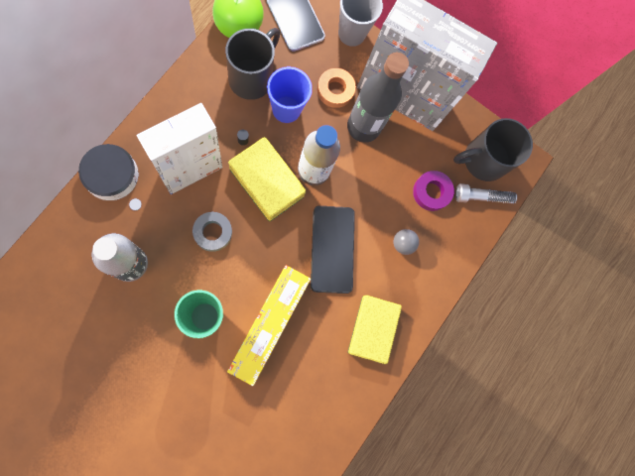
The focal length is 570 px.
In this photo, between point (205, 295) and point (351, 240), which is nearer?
point (205, 295)

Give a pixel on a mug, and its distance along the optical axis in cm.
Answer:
[251, 58], 97.4 cm

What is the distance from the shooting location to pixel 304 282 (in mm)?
887

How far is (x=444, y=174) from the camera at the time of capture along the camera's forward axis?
987 mm

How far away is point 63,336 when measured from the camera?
2.860 feet

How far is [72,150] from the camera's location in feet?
4.68

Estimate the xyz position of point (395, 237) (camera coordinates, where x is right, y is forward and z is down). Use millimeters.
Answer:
(127, 931, -1)

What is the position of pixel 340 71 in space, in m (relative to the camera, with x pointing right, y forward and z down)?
(0.040, 0.977, -0.284)

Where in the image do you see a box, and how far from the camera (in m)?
[184, 148], 0.771 m

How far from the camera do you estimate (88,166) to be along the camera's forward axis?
0.89 metres

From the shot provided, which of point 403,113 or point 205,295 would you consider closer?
point 205,295

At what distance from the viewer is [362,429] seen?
2.945 ft

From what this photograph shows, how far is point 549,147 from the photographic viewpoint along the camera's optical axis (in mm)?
1975

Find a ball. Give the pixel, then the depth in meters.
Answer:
[406, 242], 0.916 meters

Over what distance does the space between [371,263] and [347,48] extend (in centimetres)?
38.4

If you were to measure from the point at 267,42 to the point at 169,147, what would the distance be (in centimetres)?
26.4

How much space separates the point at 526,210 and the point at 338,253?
47.29 inches

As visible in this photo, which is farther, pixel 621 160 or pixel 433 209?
pixel 621 160

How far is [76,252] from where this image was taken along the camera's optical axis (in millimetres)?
895

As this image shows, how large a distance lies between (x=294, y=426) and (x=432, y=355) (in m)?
1.00
